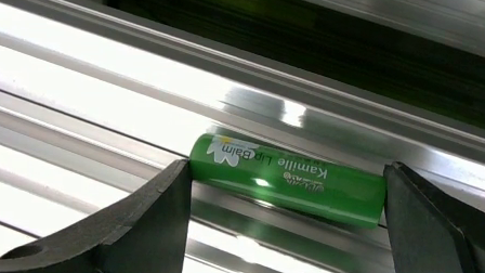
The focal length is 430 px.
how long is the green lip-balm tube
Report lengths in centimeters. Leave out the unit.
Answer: 6.6
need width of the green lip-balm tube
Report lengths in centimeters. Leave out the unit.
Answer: 1.8
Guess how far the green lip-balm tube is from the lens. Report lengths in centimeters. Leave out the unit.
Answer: 13.9
